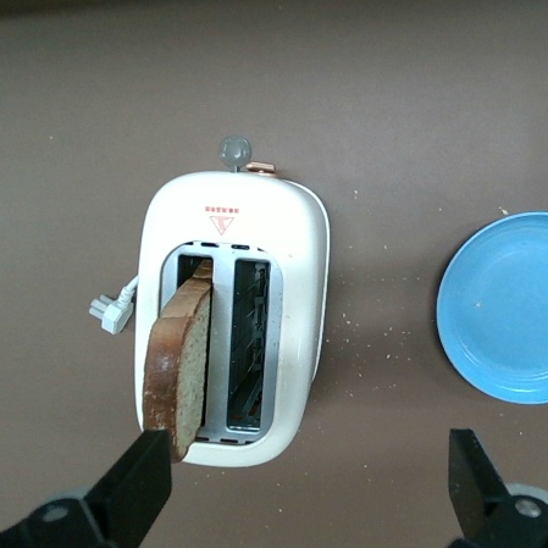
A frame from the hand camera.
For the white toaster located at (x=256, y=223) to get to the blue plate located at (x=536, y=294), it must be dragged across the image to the right.
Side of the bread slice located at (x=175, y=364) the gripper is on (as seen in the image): right
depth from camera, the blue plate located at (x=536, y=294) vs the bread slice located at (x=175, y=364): farther
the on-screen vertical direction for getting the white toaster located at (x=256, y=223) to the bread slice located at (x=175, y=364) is down
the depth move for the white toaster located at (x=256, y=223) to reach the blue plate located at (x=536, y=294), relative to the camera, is farther
